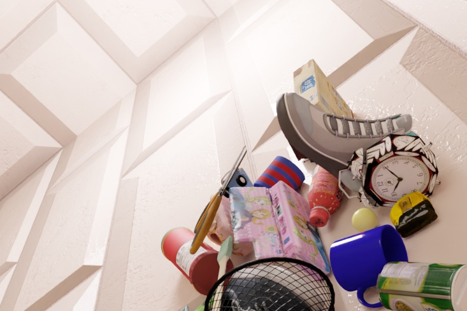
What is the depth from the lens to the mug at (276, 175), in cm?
118.8
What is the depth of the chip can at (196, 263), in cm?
116.9
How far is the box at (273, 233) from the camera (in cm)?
99.8
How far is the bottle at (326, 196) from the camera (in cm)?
104.6
